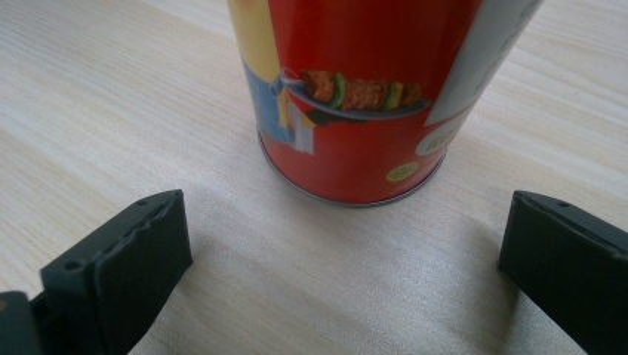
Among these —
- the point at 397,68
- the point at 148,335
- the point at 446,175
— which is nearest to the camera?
the point at 397,68

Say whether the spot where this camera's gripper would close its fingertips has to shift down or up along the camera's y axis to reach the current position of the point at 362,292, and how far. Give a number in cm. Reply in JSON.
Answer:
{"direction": "down", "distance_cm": 2.7}

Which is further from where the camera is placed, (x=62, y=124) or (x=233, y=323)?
(x=62, y=124)

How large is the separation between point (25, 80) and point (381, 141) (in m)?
0.147

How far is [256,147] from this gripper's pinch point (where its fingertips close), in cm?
3.4

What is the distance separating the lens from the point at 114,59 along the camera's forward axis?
13.6 cm

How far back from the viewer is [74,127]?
120 mm

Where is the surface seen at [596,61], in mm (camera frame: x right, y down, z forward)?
(120, -49, 135)

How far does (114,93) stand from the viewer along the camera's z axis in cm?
12.7

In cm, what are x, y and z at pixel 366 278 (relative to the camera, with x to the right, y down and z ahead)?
(1.6, 3.0, 9.5)

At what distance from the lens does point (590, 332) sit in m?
0.061

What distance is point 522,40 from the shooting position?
0.464 ft

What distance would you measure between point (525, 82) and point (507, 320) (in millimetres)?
94

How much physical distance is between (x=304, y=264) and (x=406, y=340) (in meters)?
0.035

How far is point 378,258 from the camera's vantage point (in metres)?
0.098

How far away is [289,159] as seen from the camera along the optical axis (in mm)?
94

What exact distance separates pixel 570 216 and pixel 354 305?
0.056 metres

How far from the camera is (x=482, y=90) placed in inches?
2.82

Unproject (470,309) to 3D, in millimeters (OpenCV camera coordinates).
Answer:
(45, 38, 91)

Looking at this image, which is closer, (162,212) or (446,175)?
(162,212)

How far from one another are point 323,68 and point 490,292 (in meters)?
0.081

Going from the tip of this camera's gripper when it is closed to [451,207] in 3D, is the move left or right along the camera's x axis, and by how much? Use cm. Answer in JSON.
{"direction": "right", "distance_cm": 3.6}

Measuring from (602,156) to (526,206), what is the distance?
0.229ft

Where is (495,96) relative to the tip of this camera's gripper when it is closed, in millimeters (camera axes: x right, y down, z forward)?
(63, -38, 14)

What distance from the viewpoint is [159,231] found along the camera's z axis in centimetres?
6.8

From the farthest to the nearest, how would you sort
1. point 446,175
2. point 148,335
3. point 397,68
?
1. point 446,175
2. point 148,335
3. point 397,68

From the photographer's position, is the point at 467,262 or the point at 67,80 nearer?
the point at 467,262
